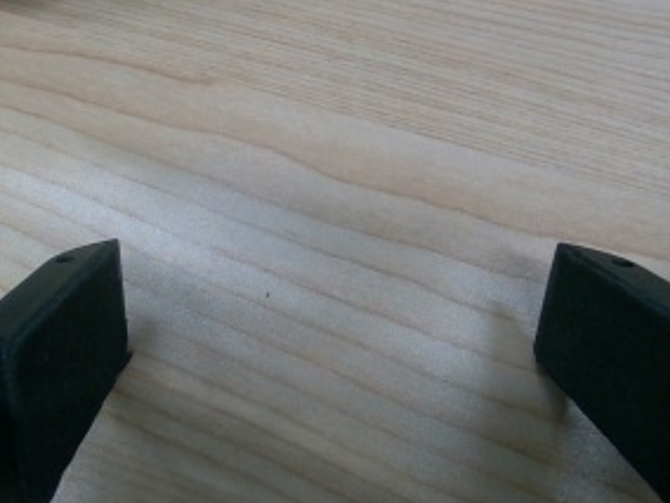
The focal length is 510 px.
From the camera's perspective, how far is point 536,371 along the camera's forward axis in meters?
0.10

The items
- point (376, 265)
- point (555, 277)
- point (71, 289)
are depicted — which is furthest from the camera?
point (376, 265)

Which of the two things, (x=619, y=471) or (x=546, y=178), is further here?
(x=546, y=178)

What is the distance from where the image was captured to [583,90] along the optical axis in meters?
0.14

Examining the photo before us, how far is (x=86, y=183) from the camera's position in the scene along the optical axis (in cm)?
11.3

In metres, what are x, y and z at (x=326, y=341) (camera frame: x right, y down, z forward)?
(-0.002, 0.018, 0.102)

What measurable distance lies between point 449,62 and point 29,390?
126mm

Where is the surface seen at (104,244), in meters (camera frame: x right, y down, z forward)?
(-0.039, -0.001, 0.083)

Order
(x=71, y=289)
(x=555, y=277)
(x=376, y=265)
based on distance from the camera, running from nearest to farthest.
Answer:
(x=71, y=289)
(x=555, y=277)
(x=376, y=265)

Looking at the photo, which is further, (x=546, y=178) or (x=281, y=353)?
(x=546, y=178)

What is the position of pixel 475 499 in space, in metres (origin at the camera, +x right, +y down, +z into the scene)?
(0.024, 0.043, 0.092)

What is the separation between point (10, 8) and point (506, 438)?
0.549 feet

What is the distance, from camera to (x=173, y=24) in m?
0.14

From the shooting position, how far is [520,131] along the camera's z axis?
0.431ft

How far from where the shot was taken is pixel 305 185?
0.388 feet

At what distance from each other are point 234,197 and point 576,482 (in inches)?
3.39

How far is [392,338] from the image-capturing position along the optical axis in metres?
0.10

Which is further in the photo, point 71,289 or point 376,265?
point 376,265

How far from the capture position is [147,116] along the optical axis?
0.405 feet

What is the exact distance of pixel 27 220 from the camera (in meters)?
0.11

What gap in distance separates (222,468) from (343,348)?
1.23 inches

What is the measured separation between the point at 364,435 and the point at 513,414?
28mm

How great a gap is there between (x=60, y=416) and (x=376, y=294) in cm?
6.3
